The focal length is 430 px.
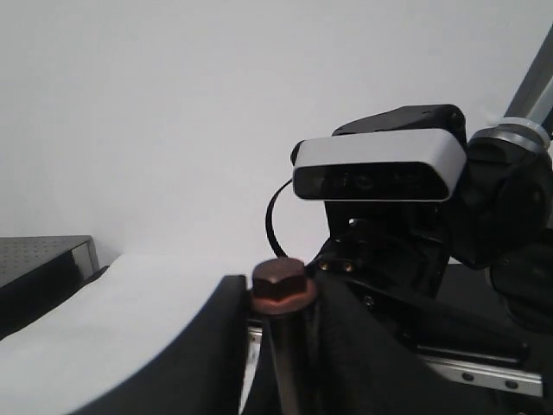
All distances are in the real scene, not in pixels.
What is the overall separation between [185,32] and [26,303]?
1.723ft

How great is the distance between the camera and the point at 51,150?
2.757 ft

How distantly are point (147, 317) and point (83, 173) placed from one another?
0.355 m

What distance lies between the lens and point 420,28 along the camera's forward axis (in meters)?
0.657

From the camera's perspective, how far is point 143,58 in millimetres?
753

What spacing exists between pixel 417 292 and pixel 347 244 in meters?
0.039

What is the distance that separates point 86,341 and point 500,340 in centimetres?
57.5

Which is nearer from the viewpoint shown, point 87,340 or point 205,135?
point 87,340

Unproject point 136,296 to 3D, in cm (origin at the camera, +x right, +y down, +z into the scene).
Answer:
(-23.3, 17.9, 71.0)

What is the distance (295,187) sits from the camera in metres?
0.208

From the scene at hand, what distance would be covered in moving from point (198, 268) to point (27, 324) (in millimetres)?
285

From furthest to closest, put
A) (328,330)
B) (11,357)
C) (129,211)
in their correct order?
(129,211), (11,357), (328,330)

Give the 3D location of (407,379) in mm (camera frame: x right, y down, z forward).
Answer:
(21, 30, 69)

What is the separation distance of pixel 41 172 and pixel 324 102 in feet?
1.906

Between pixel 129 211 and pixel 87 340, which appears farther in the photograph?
pixel 129 211

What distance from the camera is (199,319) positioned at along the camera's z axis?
91 millimetres

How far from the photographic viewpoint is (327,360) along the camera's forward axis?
95 mm

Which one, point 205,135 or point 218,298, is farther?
point 205,135

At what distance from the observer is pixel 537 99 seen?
31.7 centimetres

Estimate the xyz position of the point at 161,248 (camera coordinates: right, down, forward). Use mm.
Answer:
(-232, 119, 857)

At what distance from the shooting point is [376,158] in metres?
0.180

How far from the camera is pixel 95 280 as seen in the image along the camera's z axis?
2.611 ft

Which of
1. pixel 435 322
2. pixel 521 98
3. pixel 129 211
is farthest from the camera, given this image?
pixel 129 211
